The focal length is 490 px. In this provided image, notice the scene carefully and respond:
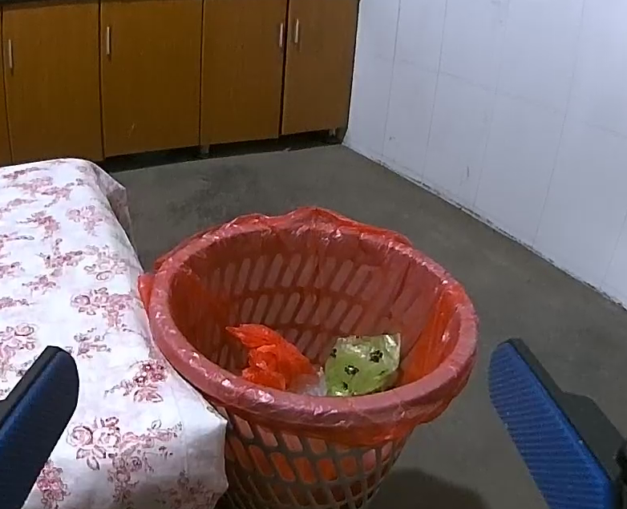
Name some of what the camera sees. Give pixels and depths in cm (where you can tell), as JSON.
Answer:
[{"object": "red mesh trash basket", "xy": [314, 431]}, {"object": "green wrapper", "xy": [362, 363], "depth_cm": 51.6}, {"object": "crumpled red wrapper", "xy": [270, 355], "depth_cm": 44.3}]

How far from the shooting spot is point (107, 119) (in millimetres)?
1763

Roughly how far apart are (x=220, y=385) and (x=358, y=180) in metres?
1.786

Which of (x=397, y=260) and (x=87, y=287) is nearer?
(x=87, y=287)

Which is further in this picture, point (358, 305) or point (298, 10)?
point (298, 10)

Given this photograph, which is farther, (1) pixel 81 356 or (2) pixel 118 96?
(2) pixel 118 96

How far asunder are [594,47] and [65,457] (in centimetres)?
156.5

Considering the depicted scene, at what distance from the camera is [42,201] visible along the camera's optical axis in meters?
0.533

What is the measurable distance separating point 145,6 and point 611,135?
1.678 meters

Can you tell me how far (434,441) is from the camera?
34.96 inches

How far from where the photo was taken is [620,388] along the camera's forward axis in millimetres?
1016

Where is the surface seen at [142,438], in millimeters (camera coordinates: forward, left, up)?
(276, 102, -115)

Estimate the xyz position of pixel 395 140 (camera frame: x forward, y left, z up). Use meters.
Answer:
(2.109, -0.364, 0.494)

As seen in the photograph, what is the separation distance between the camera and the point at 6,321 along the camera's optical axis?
34.4 centimetres

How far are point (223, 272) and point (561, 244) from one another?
136.1cm

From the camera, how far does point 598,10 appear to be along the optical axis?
3.814ft

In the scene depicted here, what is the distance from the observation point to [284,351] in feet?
1.563

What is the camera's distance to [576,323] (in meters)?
1.254
